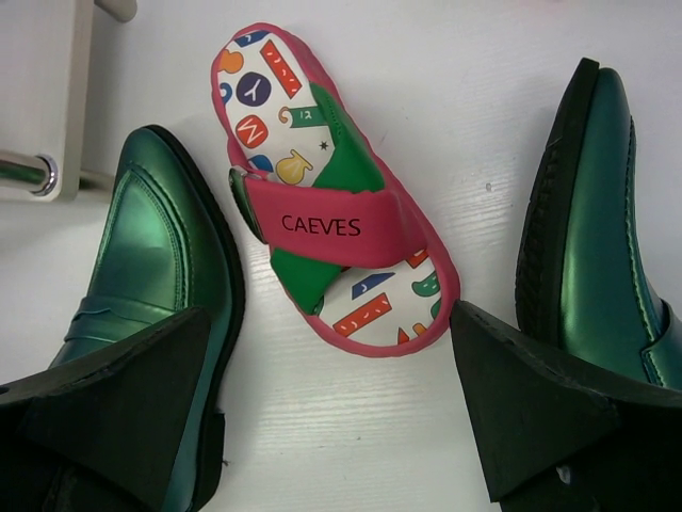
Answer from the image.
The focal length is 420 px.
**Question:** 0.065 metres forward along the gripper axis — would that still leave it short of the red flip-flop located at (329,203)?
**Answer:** Yes

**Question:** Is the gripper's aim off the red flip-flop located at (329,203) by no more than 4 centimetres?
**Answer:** Yes

